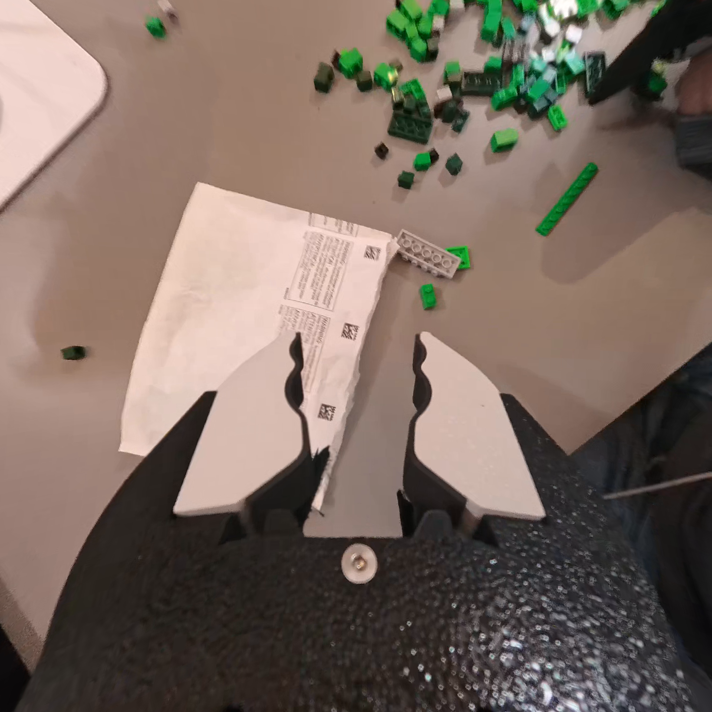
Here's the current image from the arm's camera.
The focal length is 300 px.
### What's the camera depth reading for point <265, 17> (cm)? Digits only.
24.1

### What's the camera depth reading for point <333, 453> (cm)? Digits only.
20.5

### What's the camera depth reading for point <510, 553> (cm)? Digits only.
5.4

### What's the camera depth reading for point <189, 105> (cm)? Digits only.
23.8

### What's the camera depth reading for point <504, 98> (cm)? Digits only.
22.2

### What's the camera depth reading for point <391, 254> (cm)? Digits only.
21.0

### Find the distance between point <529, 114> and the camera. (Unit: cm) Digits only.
22.7

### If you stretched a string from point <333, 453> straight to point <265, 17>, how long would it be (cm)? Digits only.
34.6

